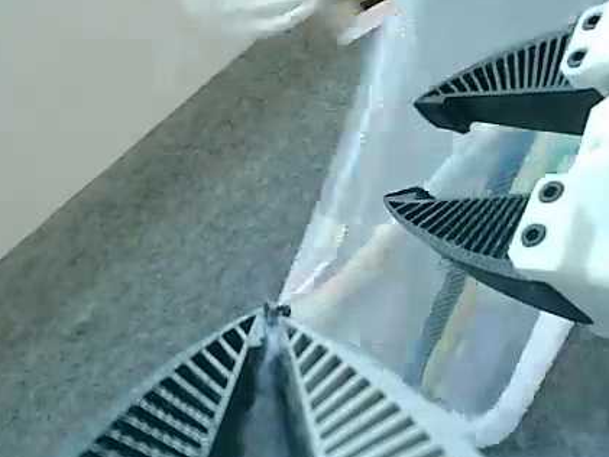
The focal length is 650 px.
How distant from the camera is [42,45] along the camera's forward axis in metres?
0.456

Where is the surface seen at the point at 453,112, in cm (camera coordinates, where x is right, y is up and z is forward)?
(4.6, 3.6, 20.5)

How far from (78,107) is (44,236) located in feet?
0.325

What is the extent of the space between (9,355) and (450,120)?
1.062ft

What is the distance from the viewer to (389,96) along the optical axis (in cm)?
26.3

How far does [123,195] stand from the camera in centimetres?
47.8

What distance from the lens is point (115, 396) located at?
1.156 ft

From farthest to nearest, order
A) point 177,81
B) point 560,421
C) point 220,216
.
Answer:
point 177,81
point 220,216
point 560,421

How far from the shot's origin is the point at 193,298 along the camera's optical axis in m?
0.382

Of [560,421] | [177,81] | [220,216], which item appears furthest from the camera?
[177,81]

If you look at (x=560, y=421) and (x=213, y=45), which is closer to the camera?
(x=560, y=421)

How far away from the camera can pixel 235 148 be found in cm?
46.7

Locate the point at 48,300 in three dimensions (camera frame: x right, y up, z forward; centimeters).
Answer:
(-16.8, -4.7, 42.8)

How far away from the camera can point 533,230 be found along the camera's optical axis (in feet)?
0.513

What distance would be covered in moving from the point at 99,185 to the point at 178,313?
168 millimetres

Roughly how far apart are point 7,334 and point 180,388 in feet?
1.168

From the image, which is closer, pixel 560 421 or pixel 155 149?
pixel 560 421

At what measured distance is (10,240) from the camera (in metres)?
0.486

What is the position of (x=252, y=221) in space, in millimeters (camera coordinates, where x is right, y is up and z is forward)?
(-33, 4, 407)

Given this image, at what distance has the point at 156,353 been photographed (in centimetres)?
36.3

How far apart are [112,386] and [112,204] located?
0.161 metres

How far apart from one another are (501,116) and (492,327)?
0.126 meters

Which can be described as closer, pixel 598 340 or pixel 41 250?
pixel 598 340
